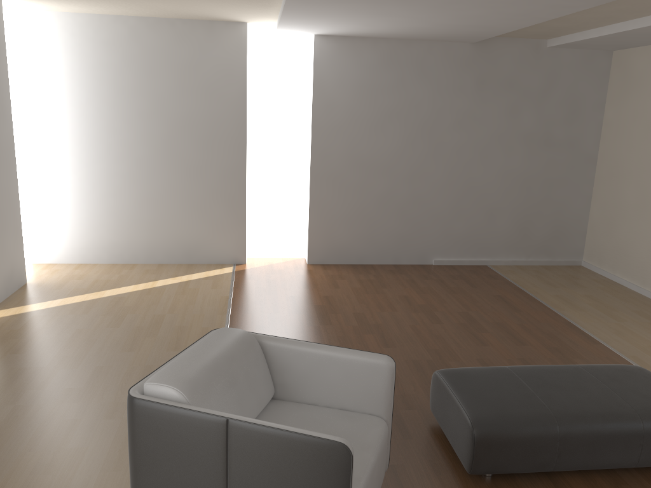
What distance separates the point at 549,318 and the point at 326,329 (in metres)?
2.04

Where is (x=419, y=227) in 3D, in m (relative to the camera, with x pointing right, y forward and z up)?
(1.10, 6.58, 0.20)

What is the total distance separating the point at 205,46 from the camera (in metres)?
5.83

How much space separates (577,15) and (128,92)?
4.33 meters

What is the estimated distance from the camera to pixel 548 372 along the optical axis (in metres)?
3.17

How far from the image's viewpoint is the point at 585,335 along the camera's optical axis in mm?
4662

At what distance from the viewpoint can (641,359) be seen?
13.9ft

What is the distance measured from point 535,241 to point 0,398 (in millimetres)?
5723

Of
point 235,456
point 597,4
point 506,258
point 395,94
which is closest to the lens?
point 235,456

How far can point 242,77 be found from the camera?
5.95 meters

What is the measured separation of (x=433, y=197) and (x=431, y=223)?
0.31 meters

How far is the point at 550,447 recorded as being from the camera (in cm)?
268

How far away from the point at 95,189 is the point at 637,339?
5384 mm

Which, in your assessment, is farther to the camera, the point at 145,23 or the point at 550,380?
the point at 145,23

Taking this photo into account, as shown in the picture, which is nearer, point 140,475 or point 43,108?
point 140,475

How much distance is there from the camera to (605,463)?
108 inches

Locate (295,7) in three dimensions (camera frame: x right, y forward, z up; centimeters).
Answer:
(-24, 444, 186)

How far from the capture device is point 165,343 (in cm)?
420

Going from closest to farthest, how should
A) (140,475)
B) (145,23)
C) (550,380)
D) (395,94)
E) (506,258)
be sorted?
(140,475)
(550,380)
(145,23)
(395,94)
(506,258)

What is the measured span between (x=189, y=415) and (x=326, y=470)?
0.53 meters

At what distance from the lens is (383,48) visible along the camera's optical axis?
606 centimetres

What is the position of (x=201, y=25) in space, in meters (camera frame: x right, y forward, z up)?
(-1.27, 5.78, 2.24)
